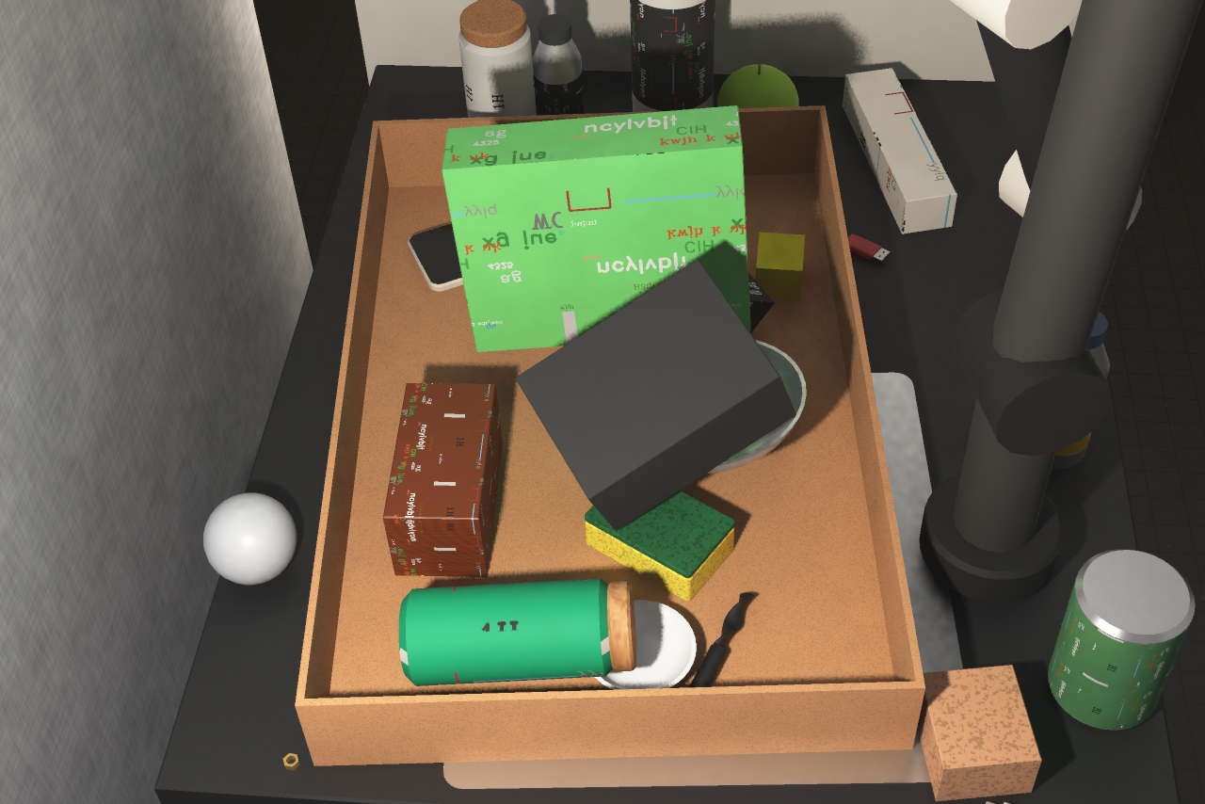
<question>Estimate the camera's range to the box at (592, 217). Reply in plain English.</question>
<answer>Measured from the camera, the box at (592, 217) is 1.18 m away.</answer>
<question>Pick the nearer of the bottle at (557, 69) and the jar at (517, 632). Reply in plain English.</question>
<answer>In the comparison between the bottle at (557, 69) and the jar at (517, 632), the closer to the camera is the jar.</answer>
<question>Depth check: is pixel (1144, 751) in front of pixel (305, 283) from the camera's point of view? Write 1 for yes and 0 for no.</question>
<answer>1</answer>
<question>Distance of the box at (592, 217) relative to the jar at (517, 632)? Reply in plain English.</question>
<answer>The box at (592, 217) lies at a distance from the jar at (517, 632) of about 0.32 m.</answer>
